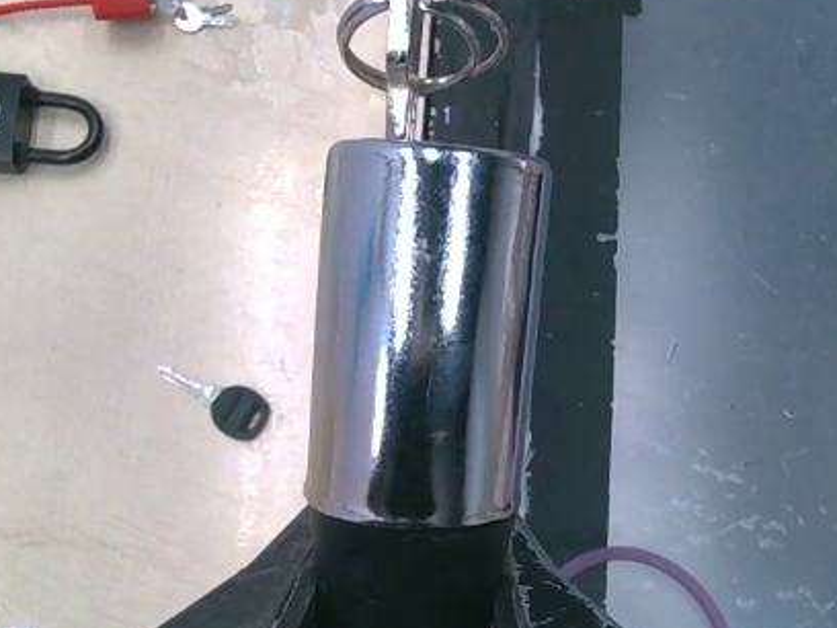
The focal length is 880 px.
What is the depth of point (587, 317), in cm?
48.9
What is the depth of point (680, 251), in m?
0.503
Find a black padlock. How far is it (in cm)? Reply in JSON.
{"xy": [3, 122], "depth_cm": 46.0}
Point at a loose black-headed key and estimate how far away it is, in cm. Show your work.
Pixel: (222, 407)
Opposite edges: (159, 372), (265, 425)
Size in pixels = sqrt((265 - 159)^2 + (425 - 372)^2) = 119 px
True size: about 6.4 cm
Depth = focal length * true size / size in pixels = 880 * 6.4 / 119 = 47.3 cm
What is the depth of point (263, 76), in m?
0.508
